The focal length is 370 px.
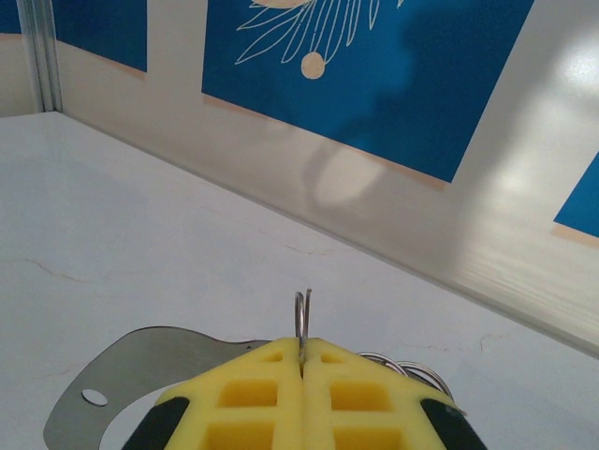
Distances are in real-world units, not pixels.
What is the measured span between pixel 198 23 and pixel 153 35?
0.102 m

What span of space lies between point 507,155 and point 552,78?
0.089 m

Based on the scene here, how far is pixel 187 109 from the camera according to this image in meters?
0.632

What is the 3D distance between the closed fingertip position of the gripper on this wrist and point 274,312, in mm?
305

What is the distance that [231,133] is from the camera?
607 mm

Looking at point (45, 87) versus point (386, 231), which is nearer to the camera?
point (386, 231)

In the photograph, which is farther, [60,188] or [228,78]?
[228,78]

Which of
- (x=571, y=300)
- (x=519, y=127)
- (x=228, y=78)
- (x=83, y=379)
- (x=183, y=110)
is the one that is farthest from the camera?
(x=183, y=110)

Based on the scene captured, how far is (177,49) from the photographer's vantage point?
59.7 centimetres

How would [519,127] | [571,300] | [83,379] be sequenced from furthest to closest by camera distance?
[571,300], [519,127], [83,379]

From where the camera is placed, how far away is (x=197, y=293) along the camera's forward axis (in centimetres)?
39.2

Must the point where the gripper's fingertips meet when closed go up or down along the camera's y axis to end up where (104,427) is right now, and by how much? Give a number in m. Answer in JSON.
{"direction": "down", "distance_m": 0.111}

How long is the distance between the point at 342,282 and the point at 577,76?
1.105 feet

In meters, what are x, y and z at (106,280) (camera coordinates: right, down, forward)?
(-0.200, 0.058, 0.381)

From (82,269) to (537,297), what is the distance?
21.68 inches

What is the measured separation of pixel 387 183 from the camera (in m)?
0.515

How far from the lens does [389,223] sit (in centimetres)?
53.5

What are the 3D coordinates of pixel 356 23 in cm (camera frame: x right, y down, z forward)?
(7.3, -25.2, 45.8)

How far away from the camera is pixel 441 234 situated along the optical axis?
1.660ft

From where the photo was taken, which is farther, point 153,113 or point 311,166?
point 153,113

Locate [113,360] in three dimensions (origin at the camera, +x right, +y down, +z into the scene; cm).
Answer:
(-15.4, 11.4, 30.6)

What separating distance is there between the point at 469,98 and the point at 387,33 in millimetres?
127

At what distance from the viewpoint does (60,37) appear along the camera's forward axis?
715mm

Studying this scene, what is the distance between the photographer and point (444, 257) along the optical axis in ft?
1.690

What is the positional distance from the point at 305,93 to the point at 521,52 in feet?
0.868

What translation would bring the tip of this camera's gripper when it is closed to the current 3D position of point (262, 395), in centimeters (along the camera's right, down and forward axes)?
(-0.8, 0.0, -2.1)

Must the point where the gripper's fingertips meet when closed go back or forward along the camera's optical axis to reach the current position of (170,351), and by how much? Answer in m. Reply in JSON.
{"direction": "forward", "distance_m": 0.230}
